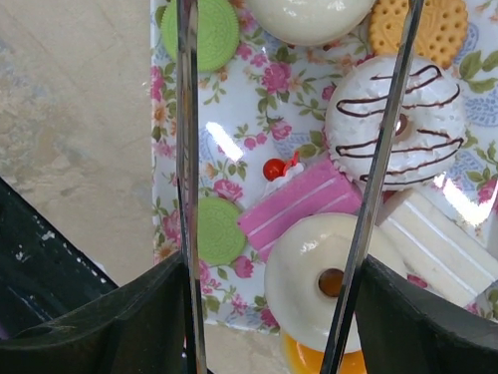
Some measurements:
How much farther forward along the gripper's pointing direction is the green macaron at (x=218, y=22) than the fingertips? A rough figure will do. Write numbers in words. one hundred thirty-seven millimetres
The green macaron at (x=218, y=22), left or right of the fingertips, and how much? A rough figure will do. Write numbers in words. left: thirty-one millimetres
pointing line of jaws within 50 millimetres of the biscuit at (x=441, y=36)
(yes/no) no
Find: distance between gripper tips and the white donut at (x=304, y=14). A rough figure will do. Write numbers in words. one hundred twenty millimetres
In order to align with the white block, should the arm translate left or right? right
